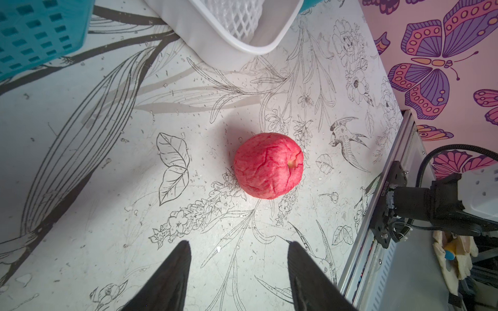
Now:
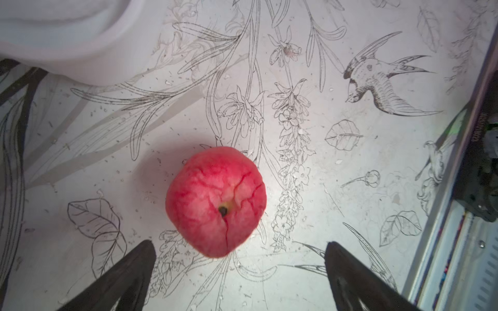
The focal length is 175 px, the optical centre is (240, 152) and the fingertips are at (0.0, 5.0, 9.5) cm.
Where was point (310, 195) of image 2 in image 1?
[302, 193]
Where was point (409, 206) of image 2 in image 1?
[349, 224]
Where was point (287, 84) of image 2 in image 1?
[303, 118]
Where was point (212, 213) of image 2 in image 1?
[286, 163]
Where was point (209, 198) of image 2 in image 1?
[286, 153]
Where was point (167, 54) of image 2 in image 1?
[247, 68]
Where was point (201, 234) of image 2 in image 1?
[278, 172]
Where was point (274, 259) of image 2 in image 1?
[275, 230]
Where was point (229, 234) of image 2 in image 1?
[289, 179]
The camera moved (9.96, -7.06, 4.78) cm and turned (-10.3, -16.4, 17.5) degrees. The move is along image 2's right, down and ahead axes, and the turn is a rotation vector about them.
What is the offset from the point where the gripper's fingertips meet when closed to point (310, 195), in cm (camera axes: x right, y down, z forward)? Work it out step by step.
Same point in image 1: (302, 193)
Lens distortion: small
Corrected for the turn = (302, 193) rotated by (10.3, 16.4, -17.5) degrees = (371, 133)
Parallax in y = 133 − 195 = -62 px
Pixels from centre = 133 − 152 = -19 px
Depth = (focal length × move down − pixels from centre × move ahead) / parallax = (175 × (-7.06) − (-19) × 4.78) / (-62) = (-1235.5 − (-90.82)) / (-62) = -1144.68 / (-62) = 18.5 cm
Right of the camera ≈ 7.4 cm
Down from the camera ≈ 4.3 cm
Offset = (right, down, depth) − fingertips = (7.4, 4.3, 18.5) − (0.0, 5.0, 9.5) = (7.4, -0.7, 9.0) cm
Between the fingers? no
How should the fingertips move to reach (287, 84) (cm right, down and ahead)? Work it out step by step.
Same point in image 1: (303, 118)
Lens distortion: small
Corrected for the turn = (303, 118) rotated by (10.3, 16.4, -17.5) degrees = (352, 45)
Parallax in x = 352 − 287 = 65 px
Pixels from centre = 352 − 240 = 112 px
Depth = (focal length × move right − pixels from centre × move ahead) / parallax = (175 × 9.96 − 112 × 4.78) / 65 = (1743 − 535.36) / 65 = 1207.64 / 65 = 18.6 cm
Right of the camera ≈ 4.9 cm
Down from the camera ≈ -6.8 cm
Offset = (right, down, depth) − fingertips = (4.9, -6.8, 18.6) − (0.0, 5.0, 9.5) = (4.9, -11.8, 9.1) cm
Between the fingers? no
